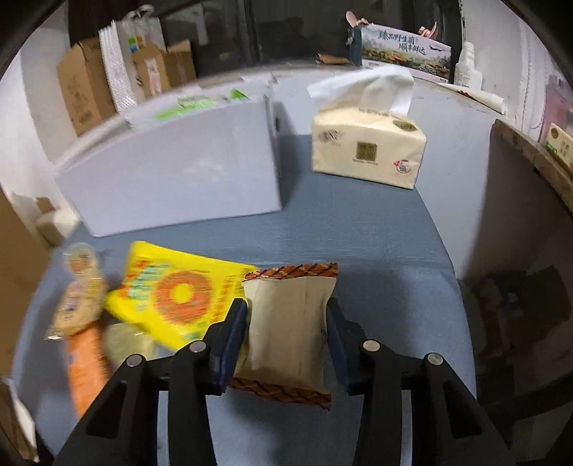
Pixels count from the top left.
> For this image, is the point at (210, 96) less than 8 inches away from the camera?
No.
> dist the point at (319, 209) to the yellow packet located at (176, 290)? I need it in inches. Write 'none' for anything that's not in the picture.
The distance is about 6.2 inches.
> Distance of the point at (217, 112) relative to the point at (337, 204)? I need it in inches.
Roughly 5.9 inches.
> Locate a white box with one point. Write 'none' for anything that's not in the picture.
(172, 169)
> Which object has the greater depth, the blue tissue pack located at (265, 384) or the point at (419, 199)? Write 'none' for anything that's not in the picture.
none
